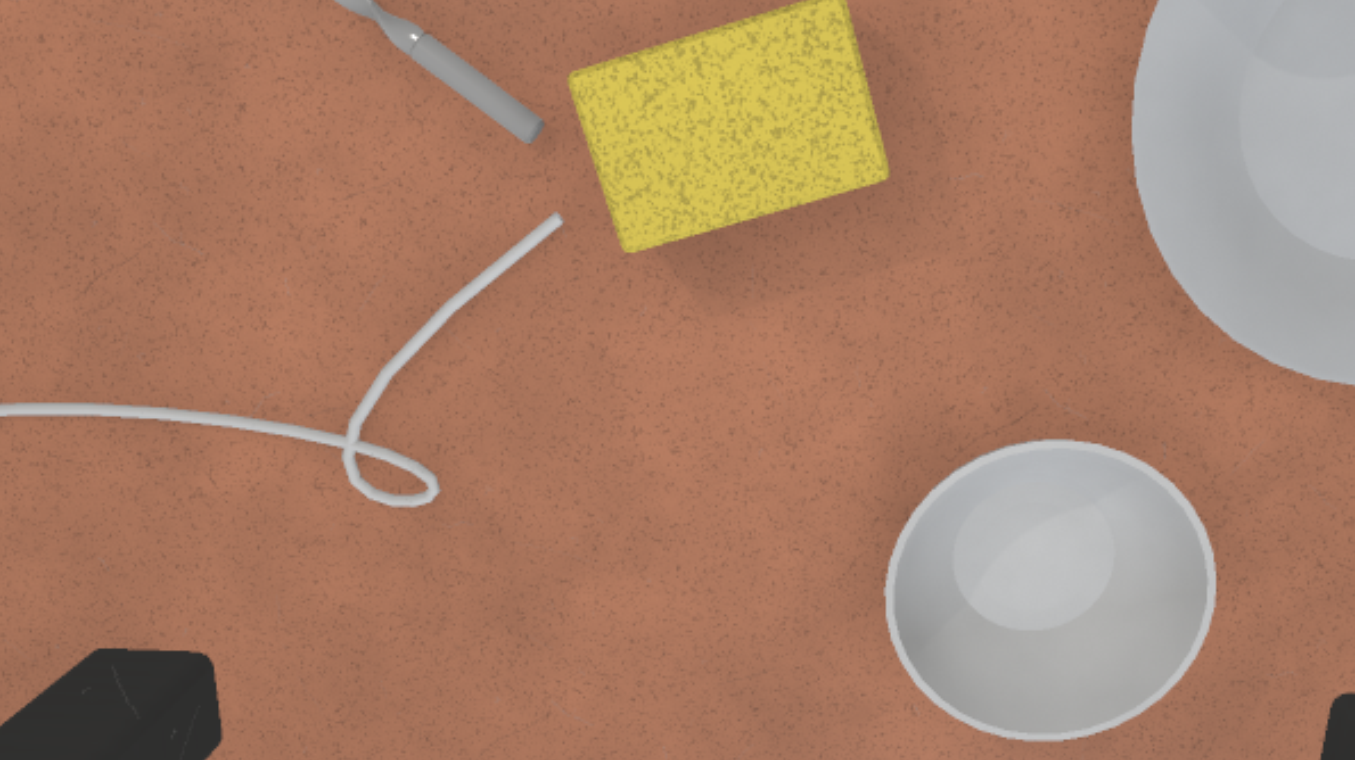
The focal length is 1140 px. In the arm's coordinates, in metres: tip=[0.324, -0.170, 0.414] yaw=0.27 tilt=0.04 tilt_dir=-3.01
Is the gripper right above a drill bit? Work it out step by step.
Drill bit: pixel (408, 37)
Spot straight below the gripper: (825, 241)
Offset right in the picture ≈ -0.145 m
Offset up in the picture ≈ 0.063 m
Picture right, in the arm's axes = (cos(yaw), sin(yaw)) = (cos(0.27), sin(0.27)) = (0.964, 0.267)
Picture up, in the arm's axes = (-sin(yaw), cos(yaw)) = (-0.267, 0.964)
Move = offset right × picture right + offset up × picture up = -0.145 × (0.964, 0.267) + 0.063 × (-0.267, 0.964) = (-0.157, 0.022) m
Target = tip + move = (0.324, -0.170) + (-0.157, 0.022) = (0.167, -0.148) m
Distance to move = √((-0.157)² + 0.022²) = 0.159 m
Lined up (within 0.02 m)? 0.159 ≥ 0.02, so no
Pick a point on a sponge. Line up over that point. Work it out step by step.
Sponge: pixel (732, 124)
Spot straight below the gripper: (825, 241)
Offset right in the picture ≈ -0.031 m
Offset up in the picture ≈ 0.041 m
Picture right, in the arm's axes = (cos(yaw), sin(yaw)) = (cos(0.27), sin(0.27)) = (0.964, 0.267)
Picture up, in the arm's axes = (-sin(yaw), cos(yaw)) = (-0.267, 0.964)
Move = offset right × picture right + offset up × picture up = -0.031 × (0.964, 0.267) + 0.041 × (-0.267, 0.964) = (-0.041, 0.031) m
Target = tip + move = (0.324, -0.170) + (-0.041, 0.031) = (0.283, -0.139) m
Distance to move = √((-0.041)² + 0.031²) = 0.051 m
Lined up to begin with (within 0.02 m)? 0.051 ≥ 0.02, so no
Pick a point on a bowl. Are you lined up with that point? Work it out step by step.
Bowl: pixel (1050, 590)
Spot straight below the gripper: (825, 241)
Offset right in the picture ≈ 0.094 m
Offset up in the picture ≈ -0.131 m
Picture right, in the arm's axes = (cos(yaw), sin(yaw)) = (cos(0.27), sin(0.27)) = (0.964, 0.267)
Picture up, in the arm's axes = (-sin(yaw), cos(yaw)) = (-0.267, 0.964)
Move = offset right × picture right + offset up × picture up = 0.094 × (0.964, 0.267) + (-0.131) × (-0.267, 0.964) = (0.126, -0.101) m
Target = tip + move = (0.324, -0.170) + (0.126, -0.101) = (0.450, -0.271) m
Distance to move = √(0.126² + (-0.101)²) = 0.161 m
Lined up (within 0.02 m)? 0.161 ≥ 0.02, so no
